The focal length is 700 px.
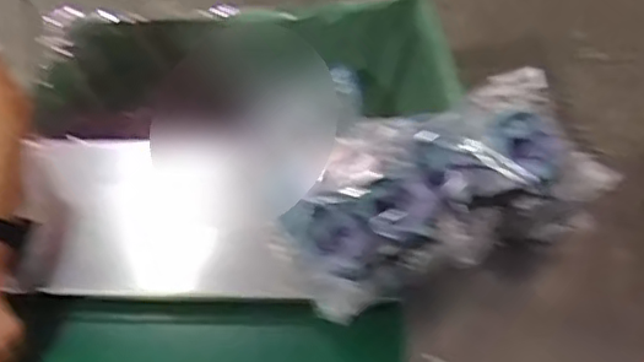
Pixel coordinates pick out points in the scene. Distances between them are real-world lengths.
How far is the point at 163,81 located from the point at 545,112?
79.4cm

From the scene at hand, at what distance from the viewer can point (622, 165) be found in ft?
5.64

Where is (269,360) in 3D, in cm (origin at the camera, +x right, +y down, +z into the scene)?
(-5.9, 20.0, 78.5)

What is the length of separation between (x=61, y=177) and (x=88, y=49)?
410 millimetres

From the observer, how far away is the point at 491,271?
0.94m

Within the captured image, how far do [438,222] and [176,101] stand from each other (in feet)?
2.68

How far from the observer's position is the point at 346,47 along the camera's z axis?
1383mm

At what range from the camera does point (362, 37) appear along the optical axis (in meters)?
1.35

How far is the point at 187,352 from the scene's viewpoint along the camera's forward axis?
2.663ft

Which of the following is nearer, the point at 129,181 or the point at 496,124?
the point at 496,124

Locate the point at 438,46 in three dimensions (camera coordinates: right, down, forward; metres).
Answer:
(0.196, -0.227, 1.191)

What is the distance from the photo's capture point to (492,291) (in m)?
0.91

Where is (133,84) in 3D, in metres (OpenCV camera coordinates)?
(-0.363, -0.186, 1.349)

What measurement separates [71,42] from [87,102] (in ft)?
0.42

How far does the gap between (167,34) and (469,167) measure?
72.7cm

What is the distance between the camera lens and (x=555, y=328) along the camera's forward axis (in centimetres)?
86.2

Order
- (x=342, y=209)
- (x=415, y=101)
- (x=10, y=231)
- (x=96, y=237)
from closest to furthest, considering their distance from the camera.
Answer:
(x=342, y=209)
(x=10, y=231)
(x=96, y=237)
(x=415, y=101)

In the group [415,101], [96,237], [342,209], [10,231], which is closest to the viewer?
[342,209]

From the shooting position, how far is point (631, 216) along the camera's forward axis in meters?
1.74

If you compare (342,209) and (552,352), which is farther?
(552,352)

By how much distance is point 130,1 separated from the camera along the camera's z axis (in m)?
2.25

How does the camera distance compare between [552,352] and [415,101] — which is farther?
[415,101]

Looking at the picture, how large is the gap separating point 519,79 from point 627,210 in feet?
3.42
